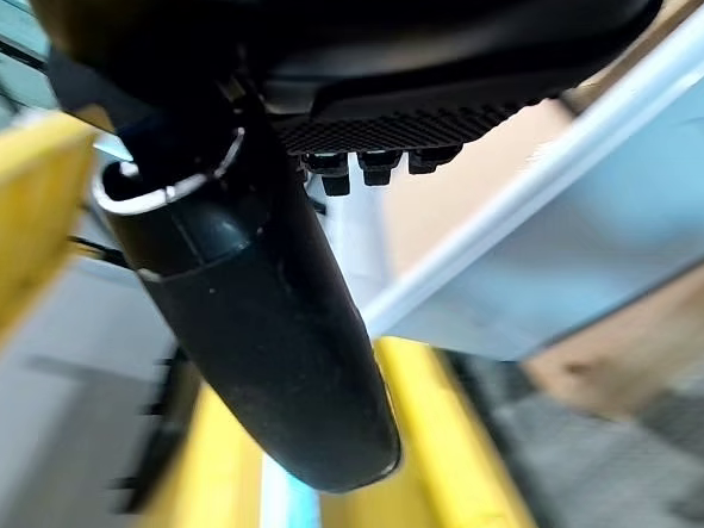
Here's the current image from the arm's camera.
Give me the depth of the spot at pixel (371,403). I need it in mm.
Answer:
Approximately 74 millimeters.
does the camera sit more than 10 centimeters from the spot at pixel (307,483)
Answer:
Nope.
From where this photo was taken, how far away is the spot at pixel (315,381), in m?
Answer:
0.065 meters or so.
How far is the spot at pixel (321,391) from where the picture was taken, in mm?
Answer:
Somewhere near 66 millimeters.
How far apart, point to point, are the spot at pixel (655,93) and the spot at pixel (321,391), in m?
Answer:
0.279 meters or so.
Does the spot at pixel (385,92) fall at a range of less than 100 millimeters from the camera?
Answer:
Yep.
